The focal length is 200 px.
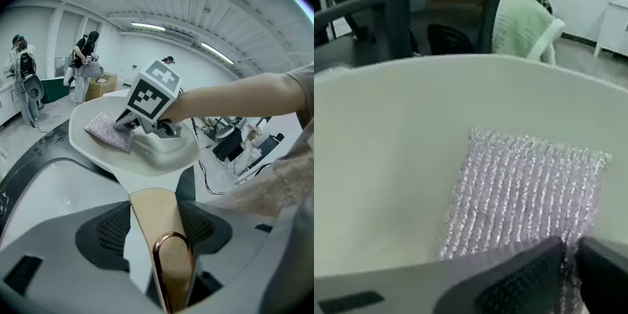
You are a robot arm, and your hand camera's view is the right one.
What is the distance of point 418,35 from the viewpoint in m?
0.608

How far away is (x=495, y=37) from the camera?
704 mm

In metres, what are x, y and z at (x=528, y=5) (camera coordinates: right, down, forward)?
(0.167, -0.577, 0.651)

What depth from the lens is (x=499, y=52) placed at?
721mm

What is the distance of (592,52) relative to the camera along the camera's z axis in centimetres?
222.7

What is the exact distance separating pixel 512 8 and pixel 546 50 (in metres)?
0.220

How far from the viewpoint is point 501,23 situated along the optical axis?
0.681m

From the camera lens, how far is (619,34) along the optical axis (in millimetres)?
1786

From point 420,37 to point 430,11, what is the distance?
100 mm

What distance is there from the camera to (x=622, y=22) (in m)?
1.676

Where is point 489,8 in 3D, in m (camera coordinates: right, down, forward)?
(0.016, -0.385, 0.478)

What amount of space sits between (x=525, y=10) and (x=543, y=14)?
0.074 m

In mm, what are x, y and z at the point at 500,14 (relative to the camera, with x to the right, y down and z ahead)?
(66, -530, 679)

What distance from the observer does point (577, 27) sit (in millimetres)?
2407

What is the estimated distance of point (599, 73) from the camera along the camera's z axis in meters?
1.808
